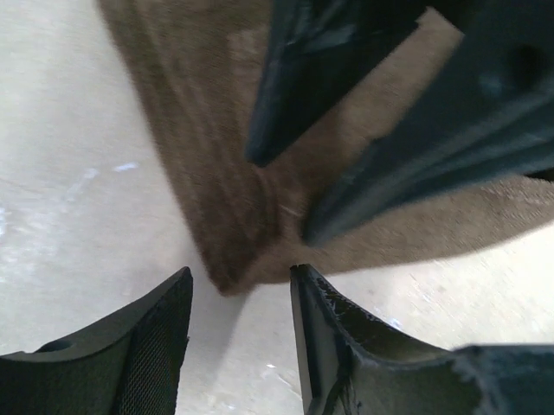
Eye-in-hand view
Camera-to-point (x=180, y=180) range (centimeters)? Digits only. Answer: 16.0
How far does the camera sit from point (x=253, y=270) (centimeters)? Digits only. Answer: 17.1
quick q: point (x=360, y=131) farther from cam than point (x=271, y=86)? Write 1 for yes and 0 for no. Answer: 1
Where along the depth axis is point (x=402, y=89), counting from the camera (centimeters)? Digits only. Answer: 17.5
Let me know the depth of point (x=14, y=86). Give it in centimeters. Digits only. Answer: 14.1
From the viewpoint of this shot, is point (x=177, y=288) under 6 centimetres away? Write 1 for yes and 0 for no. Answer: 0
If I drew a straight line from point (x=271, y=86) to point (x=180, y=180), how long would it be (centimeters)? Digits only. Answer: 6.7
